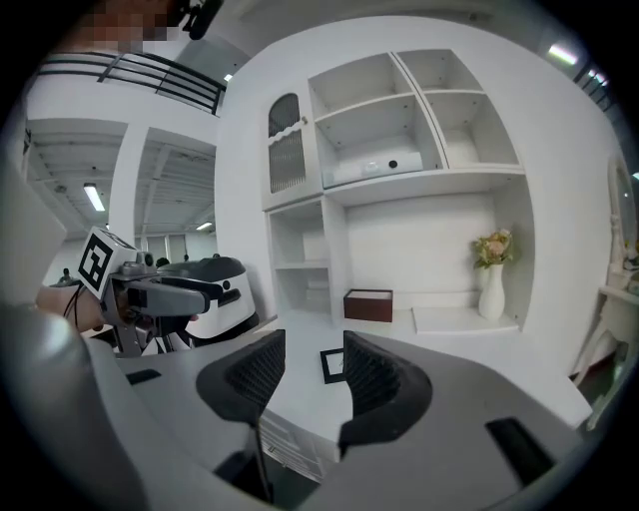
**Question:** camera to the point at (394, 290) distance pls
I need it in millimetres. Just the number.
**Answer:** 649

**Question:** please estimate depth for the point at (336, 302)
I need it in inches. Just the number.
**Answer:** 22.0

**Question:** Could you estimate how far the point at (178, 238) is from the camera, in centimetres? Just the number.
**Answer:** 480.3

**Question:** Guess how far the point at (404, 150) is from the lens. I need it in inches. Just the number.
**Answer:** 21.4

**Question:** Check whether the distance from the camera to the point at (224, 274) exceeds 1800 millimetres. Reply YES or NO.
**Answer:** NO.

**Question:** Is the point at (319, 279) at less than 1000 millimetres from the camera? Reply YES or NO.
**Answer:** YES.

